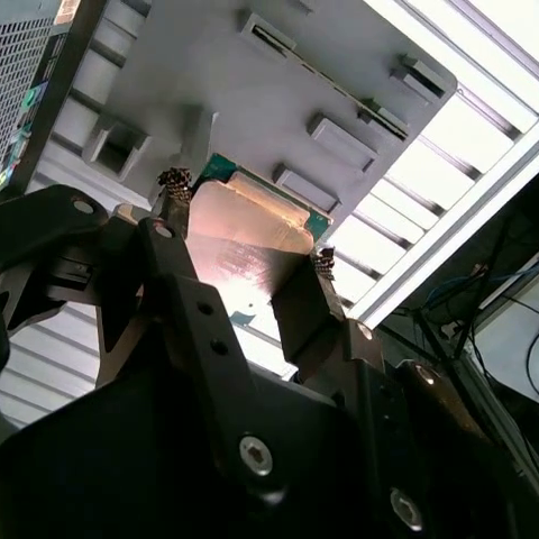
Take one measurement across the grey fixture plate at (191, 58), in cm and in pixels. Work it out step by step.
True size ~ 23.5 cm
Edge pixels: (119, 75), (423, 126)
Apparent size = sqrt((423 - 119)**2 + (126 - 75)**2) = 308 px
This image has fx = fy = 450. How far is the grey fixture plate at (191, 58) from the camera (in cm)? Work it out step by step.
Depth = focal length * true size / apparent size = 450 * 23.5 / 308 = 34.3 cm
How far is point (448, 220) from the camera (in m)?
0.391
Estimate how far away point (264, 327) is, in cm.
45.9
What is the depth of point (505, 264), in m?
1.247
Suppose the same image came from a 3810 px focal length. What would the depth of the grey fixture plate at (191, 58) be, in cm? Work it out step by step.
Depth = focal length * true size / apparent size = 3810 * 23.5 / 308 = 290.7 cm
